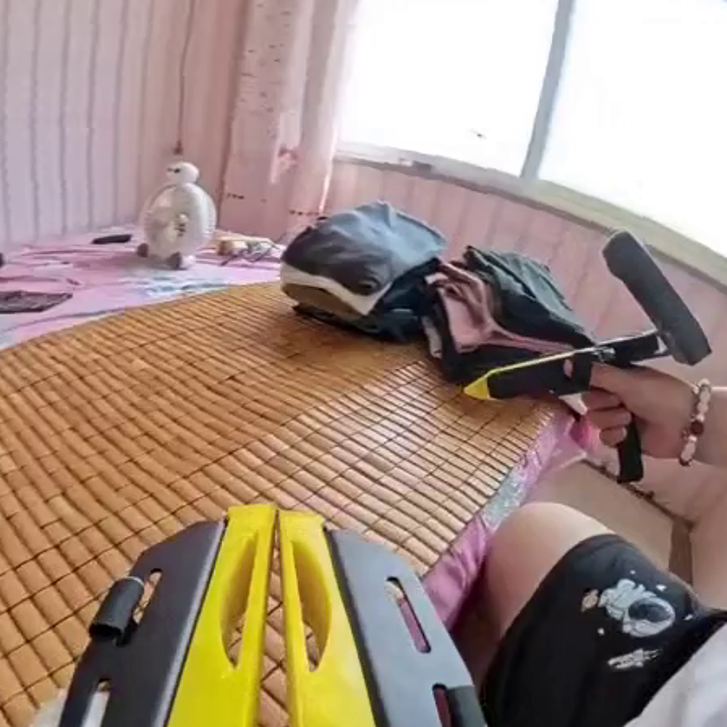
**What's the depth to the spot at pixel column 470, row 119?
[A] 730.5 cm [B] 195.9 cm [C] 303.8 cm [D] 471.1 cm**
[B] 195.9 cm

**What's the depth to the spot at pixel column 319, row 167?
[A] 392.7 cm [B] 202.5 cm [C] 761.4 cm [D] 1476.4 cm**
[B] 202.5 cm

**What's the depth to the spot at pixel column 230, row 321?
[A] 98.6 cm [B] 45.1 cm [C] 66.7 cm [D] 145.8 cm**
[A] 98.6 cm

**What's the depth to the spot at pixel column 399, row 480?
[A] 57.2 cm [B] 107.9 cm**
[A] 57.2 cm

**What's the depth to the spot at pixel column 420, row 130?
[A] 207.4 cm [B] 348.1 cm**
[A] 207.4 cm

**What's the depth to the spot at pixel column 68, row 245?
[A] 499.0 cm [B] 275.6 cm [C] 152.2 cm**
[C] 152.2 cm

